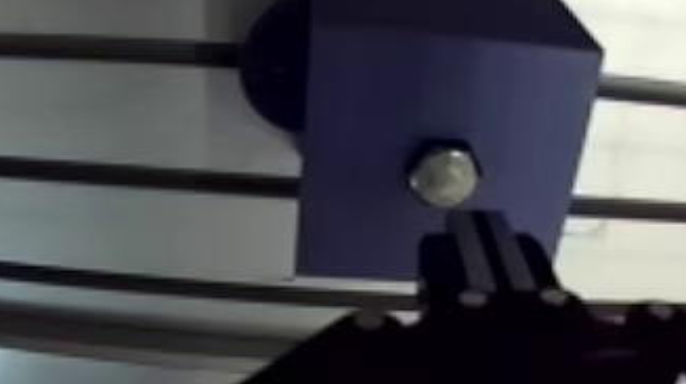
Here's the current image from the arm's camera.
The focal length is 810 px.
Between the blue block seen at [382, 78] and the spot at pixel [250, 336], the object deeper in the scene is the spot at pixel [250, 336].
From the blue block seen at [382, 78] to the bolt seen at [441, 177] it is 30 mm.
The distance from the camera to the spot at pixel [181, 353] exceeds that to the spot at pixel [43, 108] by 50 mm.
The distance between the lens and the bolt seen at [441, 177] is 206 mm.
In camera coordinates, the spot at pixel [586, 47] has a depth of 195 mm.
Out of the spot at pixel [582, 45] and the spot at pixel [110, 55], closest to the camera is the spot at pixel [582, 45].
